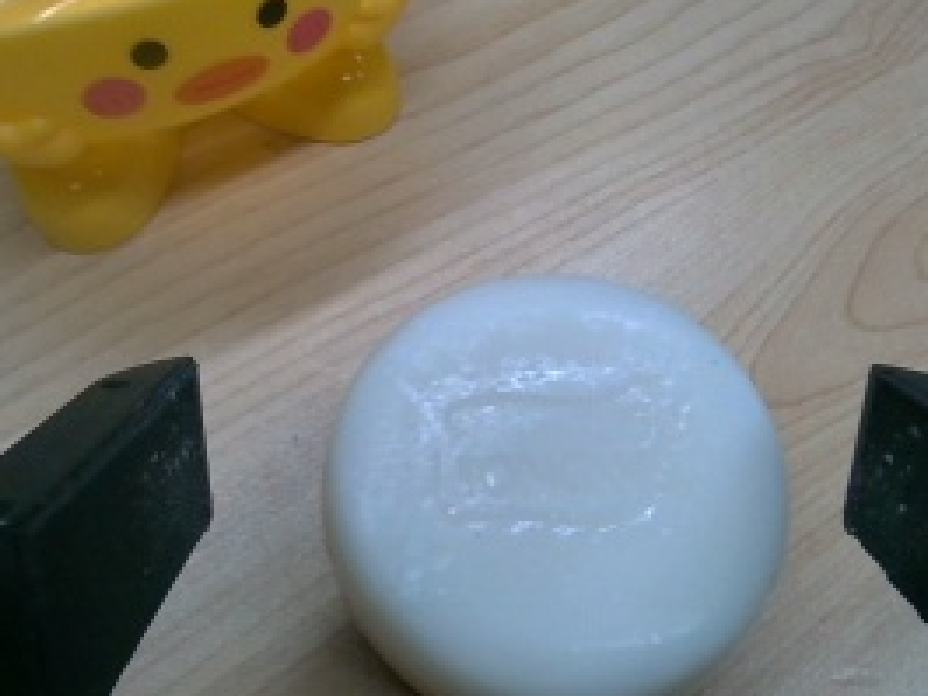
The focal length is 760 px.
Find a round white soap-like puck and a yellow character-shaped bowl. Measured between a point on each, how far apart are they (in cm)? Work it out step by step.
Round white soap-like puck: at (558, 477), depth ~ 10.0 cm
Yellow character-shaped bowl: at (50, 47), depth ~ 11.3 cm
Difference across the image ~ 9.7 cm
Depth difference = 11.3 - 10.0 = 1.3 cm
Straight-line distance = sqrt(difference across the image**2 + depth difference**2) = sqrt(9.7**2 + 1.3**2) = 9.8 cm
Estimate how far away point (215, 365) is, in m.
0.15
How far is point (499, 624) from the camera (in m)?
0.09
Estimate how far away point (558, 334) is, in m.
0.11
